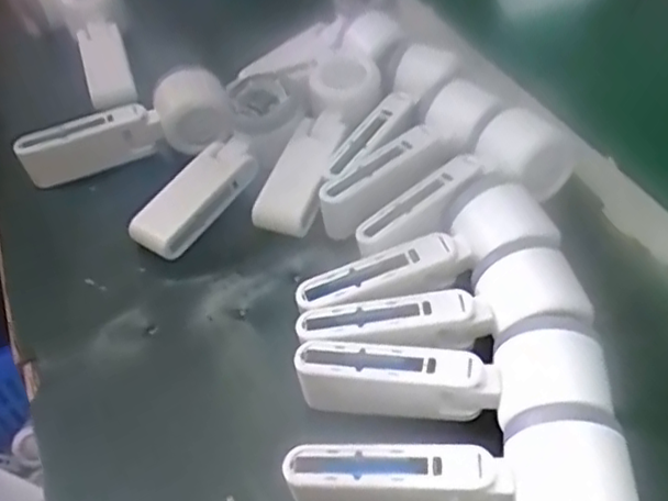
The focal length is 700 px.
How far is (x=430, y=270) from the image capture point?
1.381 feet

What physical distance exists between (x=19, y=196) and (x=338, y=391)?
0.29m

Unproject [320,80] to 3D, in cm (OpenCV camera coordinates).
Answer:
(-1.0, -12.4, 51.7)

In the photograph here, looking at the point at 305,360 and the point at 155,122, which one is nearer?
the point at 305,360

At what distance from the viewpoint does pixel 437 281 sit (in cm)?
43.0

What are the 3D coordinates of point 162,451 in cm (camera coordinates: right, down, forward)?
(-12.2, 14.2, 49.9)

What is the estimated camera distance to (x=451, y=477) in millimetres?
336

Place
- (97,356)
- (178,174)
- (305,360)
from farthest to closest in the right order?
(178,174) → (97,356) → (305,360)

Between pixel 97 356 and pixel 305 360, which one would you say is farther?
pixel 97 356

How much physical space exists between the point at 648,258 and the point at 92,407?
0.37 meters

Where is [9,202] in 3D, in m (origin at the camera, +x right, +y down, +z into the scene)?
(-0.242, -0.036, 0.525)

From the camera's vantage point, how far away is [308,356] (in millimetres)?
390

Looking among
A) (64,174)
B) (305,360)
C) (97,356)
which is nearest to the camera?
(305,360)

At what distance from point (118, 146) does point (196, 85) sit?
75mm

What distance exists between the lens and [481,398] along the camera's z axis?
37.3 cm

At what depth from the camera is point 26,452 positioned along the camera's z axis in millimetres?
871

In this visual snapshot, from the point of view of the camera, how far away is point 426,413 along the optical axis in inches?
15.18

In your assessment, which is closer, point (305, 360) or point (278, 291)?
point (305, 360)

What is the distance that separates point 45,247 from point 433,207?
0.31 metres

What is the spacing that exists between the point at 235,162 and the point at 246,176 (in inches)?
0.50

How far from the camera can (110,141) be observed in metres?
0.52

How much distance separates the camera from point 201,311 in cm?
45.6

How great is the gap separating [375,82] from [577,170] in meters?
0.16
